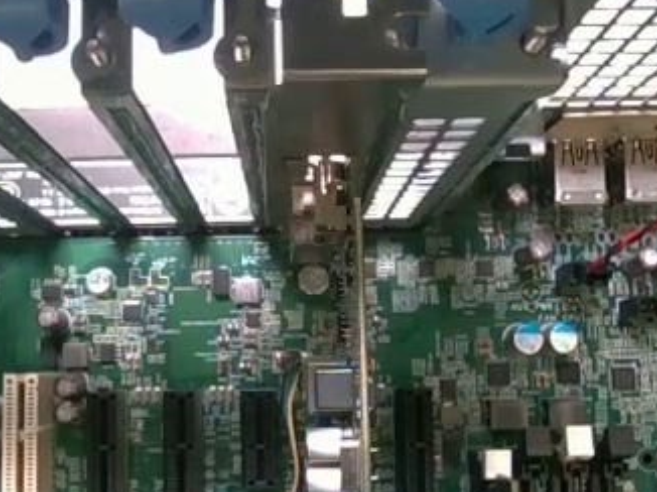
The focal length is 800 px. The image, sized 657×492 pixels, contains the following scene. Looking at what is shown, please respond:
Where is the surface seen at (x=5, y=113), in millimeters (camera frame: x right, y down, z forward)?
(-50, -21, 121)

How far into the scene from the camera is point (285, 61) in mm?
112

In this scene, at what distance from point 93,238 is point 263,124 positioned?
106 millimetres

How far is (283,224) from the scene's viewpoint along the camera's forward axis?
0.693 feet

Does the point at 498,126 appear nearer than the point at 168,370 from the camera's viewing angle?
Yes

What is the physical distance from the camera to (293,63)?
0.368ft

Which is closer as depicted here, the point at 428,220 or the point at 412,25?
the point at 412,25

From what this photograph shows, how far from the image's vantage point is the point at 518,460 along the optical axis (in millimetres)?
201

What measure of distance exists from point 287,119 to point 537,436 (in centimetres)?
11.5

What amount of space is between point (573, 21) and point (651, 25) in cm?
2.6

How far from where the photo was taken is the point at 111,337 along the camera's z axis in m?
0.213

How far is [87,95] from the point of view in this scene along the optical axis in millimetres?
114

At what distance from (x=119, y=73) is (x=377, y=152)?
0.051 metres

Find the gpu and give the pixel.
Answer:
(329, 418)

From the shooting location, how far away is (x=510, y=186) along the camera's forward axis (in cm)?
21.7

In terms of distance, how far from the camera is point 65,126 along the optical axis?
129mm

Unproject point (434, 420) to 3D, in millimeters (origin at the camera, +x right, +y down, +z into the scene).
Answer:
(28, 47, 212)
